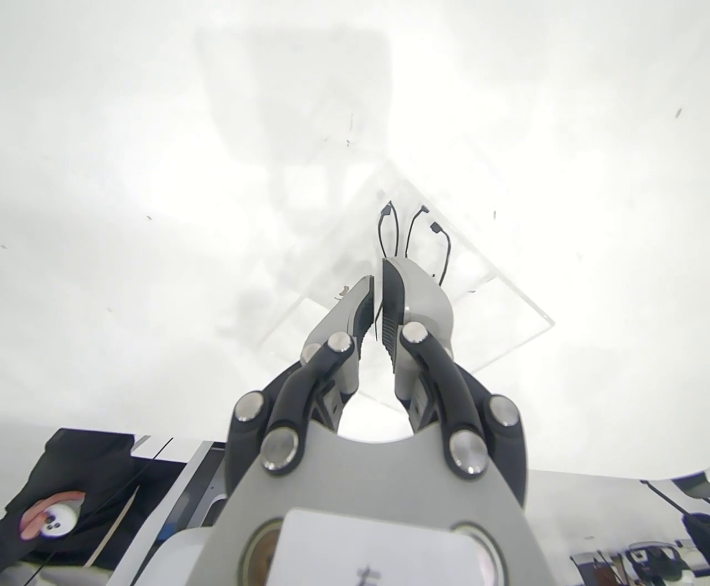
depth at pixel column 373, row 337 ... 16.4 cm
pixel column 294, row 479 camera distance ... 5.4 cm
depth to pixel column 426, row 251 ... 13.1 cm
